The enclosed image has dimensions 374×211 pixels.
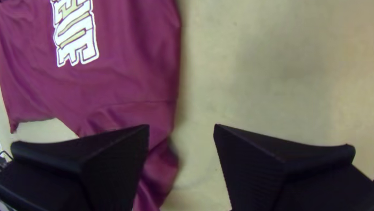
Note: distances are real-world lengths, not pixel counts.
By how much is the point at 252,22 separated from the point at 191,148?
0.450 feet

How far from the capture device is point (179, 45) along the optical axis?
0.165m

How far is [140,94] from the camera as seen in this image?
18.6cm

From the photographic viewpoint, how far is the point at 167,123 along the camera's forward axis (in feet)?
0.600

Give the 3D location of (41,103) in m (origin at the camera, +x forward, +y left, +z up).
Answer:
(0.239, 0.242, -0.006)

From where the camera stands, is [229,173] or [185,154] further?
[185,154]

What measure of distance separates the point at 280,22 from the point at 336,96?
91 millimetres

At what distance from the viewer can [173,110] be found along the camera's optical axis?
0.593ft

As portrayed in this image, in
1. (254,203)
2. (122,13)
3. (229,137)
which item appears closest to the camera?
(254,203)

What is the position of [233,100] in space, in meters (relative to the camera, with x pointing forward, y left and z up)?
(0.165, -0.042, 0.004)

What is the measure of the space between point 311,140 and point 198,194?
138 millimetres

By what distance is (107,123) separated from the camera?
0.210 metres

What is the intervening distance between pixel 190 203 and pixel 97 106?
0.542ft

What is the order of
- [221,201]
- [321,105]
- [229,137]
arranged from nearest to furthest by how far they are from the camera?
[229,137] → [321,105] → [221,201]

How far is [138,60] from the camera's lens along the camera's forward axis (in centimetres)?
17.6

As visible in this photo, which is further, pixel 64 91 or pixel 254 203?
pixel 64 91

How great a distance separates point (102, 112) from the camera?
207 mm

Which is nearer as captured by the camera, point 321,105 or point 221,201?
point 321,105

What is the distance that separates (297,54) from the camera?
138 millimetres

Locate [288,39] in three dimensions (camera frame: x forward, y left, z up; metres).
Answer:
(0.137, -0.091, 0.055)

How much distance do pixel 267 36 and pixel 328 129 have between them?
11.3 cm

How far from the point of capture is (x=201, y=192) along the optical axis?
0.200 meters

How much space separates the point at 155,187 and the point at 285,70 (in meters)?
0.186
